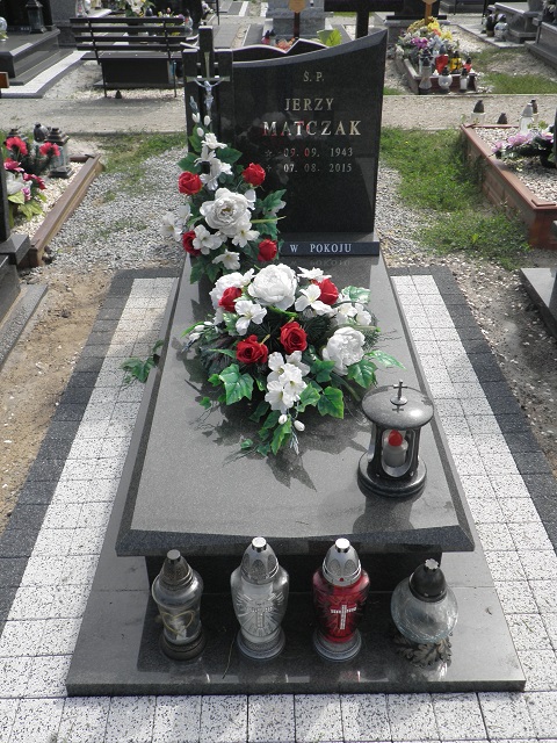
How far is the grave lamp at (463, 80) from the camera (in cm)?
655.2
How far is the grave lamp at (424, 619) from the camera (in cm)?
150.1
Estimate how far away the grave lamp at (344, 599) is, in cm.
147.4
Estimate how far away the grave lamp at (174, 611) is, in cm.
149.4
